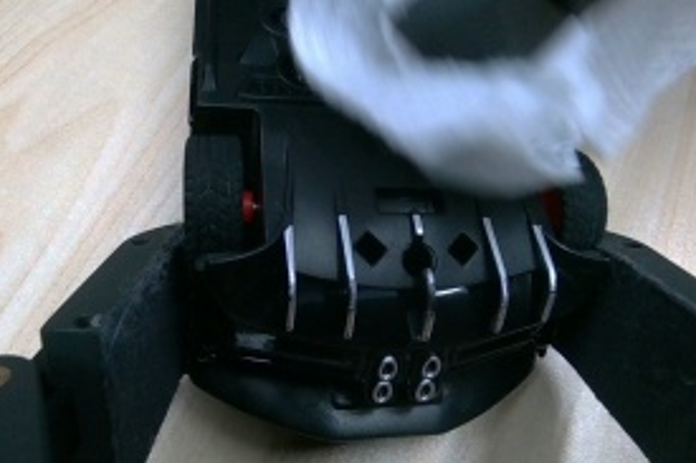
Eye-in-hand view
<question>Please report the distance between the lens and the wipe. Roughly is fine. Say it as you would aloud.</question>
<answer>Eight centimetres.</answer>
